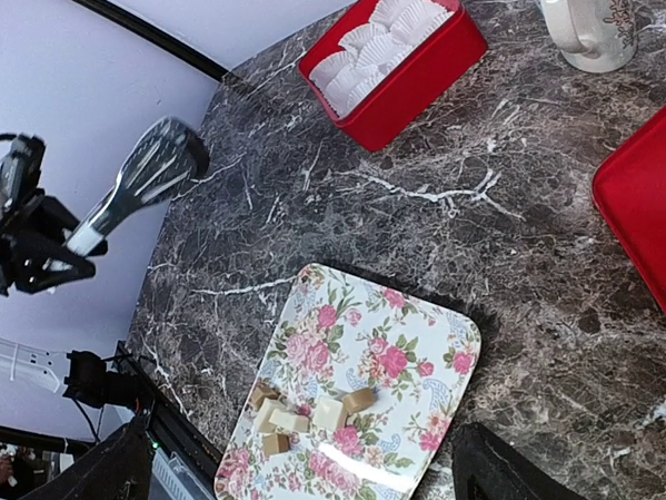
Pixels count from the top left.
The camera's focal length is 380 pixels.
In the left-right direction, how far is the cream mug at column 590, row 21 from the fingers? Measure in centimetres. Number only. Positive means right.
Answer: 20
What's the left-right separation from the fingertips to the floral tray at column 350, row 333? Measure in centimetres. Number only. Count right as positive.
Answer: 4
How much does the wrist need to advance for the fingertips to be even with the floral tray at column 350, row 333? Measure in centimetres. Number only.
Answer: 21
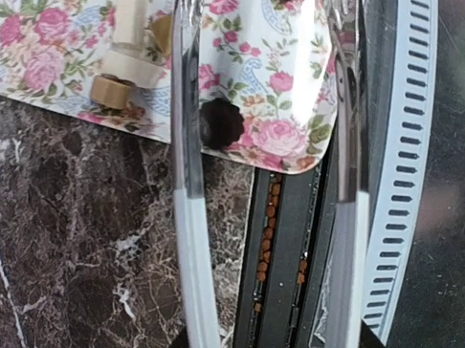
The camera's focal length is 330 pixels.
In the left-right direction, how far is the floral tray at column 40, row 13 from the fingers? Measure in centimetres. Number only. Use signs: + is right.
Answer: -17
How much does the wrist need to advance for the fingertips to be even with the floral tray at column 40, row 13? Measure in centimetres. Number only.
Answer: 15
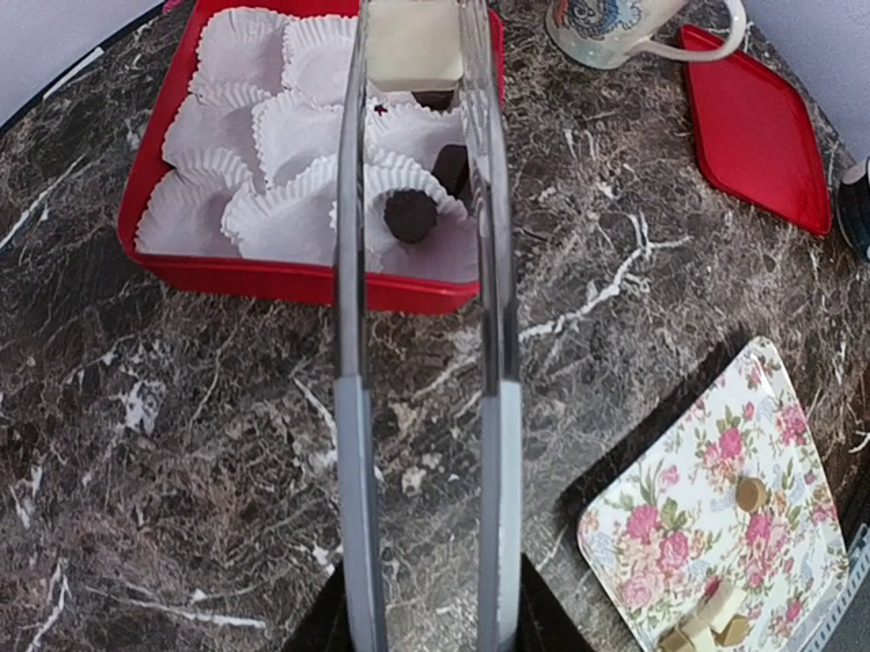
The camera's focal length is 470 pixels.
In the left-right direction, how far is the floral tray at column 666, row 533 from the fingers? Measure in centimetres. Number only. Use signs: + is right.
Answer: 16
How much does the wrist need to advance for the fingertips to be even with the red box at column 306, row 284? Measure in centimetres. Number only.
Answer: 14
